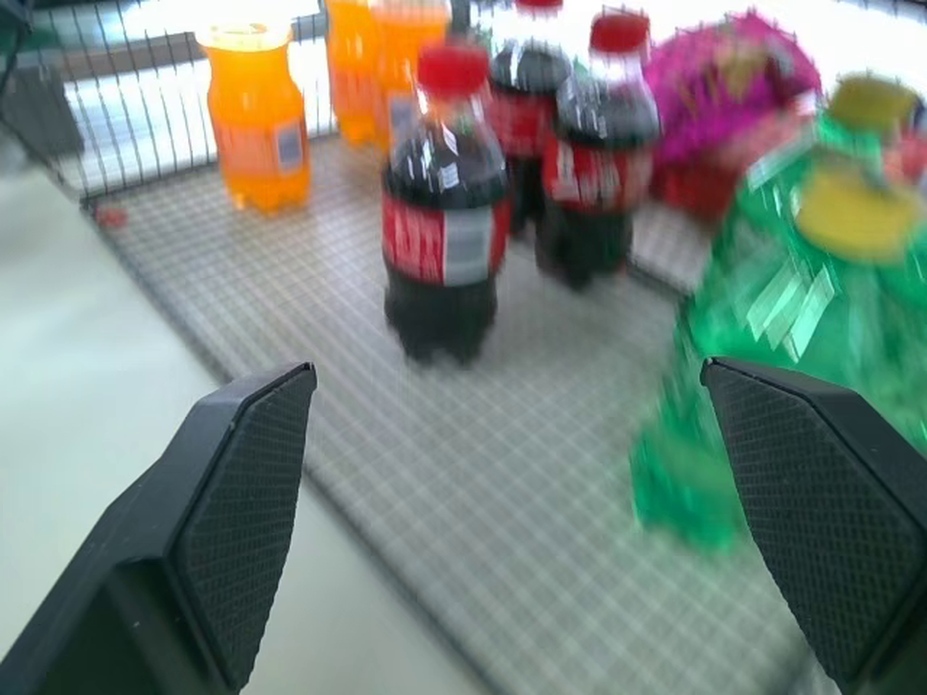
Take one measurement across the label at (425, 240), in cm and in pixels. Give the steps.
Real size: about 6.3 cm
Edge pixels: (383, 239), (504, 243)
Size in pixels = sqrt((504 - 383)^2 + (243 - 239)^2) = 121 px
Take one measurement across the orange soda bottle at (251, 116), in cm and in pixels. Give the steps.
Real size: about 6.0 cm
Edge pixels: (212, 123), (302, 108)
Size in pixels = sqrt((302 - 212)^2 + (123 - 108)^2) = 91 px
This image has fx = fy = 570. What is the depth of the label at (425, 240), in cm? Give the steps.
Distance from the camera = focal length * real size / size in pixels = 570 * 6.3 / 121 = 29.7 cm
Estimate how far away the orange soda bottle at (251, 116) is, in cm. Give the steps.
Distance from the camera = focal length * real size / size in pixels = 570 * 6.0 / 91 = 37.6 cm
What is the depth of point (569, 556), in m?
0.245
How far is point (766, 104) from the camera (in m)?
0.447
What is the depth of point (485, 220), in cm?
27.7
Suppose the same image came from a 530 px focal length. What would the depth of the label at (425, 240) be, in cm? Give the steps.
Distance from the camera = focal length * real size / size in pixels = 530 * 6.3 / 121 = 27.6 cm
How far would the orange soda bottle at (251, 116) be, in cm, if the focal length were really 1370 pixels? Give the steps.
Distance from the camera = focal length * real size / size in pixels = 1370 * 6.0 / 91 = 90.3 cm
